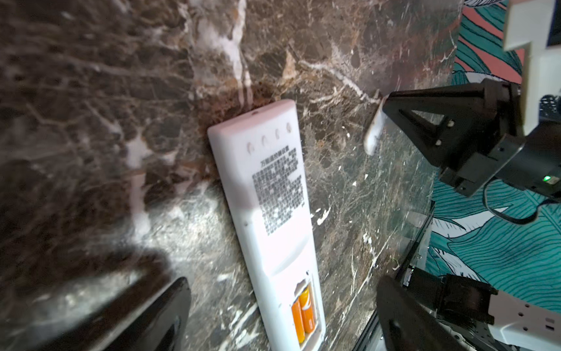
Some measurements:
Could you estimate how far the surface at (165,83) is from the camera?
approximately 3.3 inches

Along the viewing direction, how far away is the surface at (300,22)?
approximately 5.0 inches

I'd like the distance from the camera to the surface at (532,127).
approximately 6.5 inches

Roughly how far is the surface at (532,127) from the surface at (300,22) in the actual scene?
approximately 7.6 inches

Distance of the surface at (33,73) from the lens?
approximately 2.4 inches

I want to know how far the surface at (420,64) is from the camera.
approximately 12.5 inches

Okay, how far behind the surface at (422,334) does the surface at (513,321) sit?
approximately 11.5 inches

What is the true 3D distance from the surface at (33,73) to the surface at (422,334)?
approximately 5.2 inches

